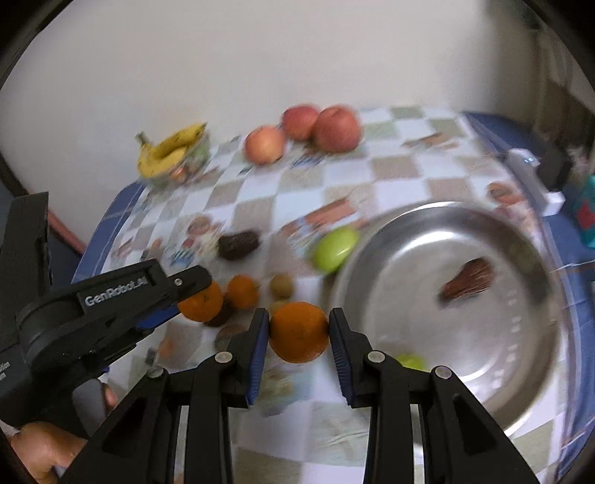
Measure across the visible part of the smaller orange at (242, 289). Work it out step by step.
True size ≈ 3.5 cm
Opposite edges: (242, 274), (242, 310)
Apparent size = 310 - 274 = 36 px
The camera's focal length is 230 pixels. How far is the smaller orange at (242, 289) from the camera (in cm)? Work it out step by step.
Distance from the camera = focal length × true size / apparent size = 230 × 3.5 / 36 = 22.4 cm
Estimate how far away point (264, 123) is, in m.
0.451
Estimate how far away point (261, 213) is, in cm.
30.1
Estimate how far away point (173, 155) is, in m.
0.407
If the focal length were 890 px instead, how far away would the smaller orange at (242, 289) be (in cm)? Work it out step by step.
Distance from the camera = focal length × true size / apparent size = 890 × 3.5 / 36 = 86.5 cm
